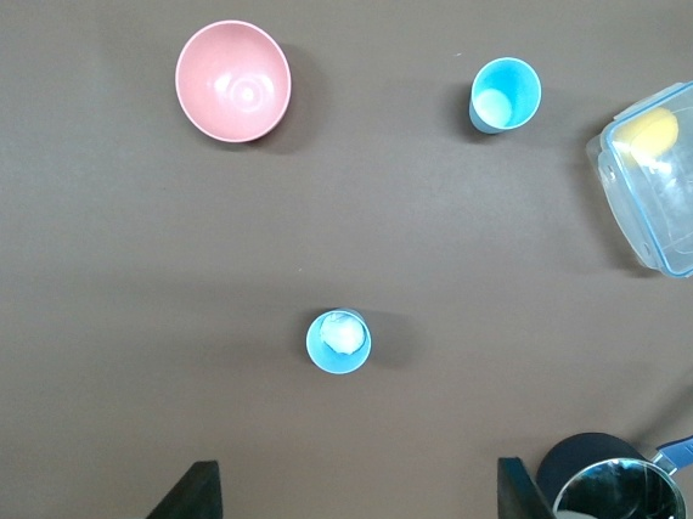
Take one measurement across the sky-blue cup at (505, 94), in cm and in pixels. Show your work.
True size ≈ 8.5 cm
Edge pixels: (505, 57), (505, 130)
Apparent size = 130 − 57 = 73 px
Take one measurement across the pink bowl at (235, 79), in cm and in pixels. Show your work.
True size ≈ 13.5 cm
Edge pixels: (175, 82), (291, 82)
Apparent size = 291 − 175 = 116 px
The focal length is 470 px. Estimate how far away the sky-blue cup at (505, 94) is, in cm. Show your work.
Depth = focal length × true size ÷ apparent size = 470 × 8.5 ÷ 73 = 54.7 cm
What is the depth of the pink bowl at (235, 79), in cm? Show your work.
Depth = focal length × true size ÷ apparent size = 470 × 13.5 ÷ 116 = 54.7 cm
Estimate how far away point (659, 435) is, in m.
0.660
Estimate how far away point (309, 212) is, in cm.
61.8
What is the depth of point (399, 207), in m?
0.616
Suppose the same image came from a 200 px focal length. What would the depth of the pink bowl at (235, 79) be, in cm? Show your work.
Depth = focal length × true size ÷ apparent size = 200 × 13.5 ÷ 116 = 23.3 cm
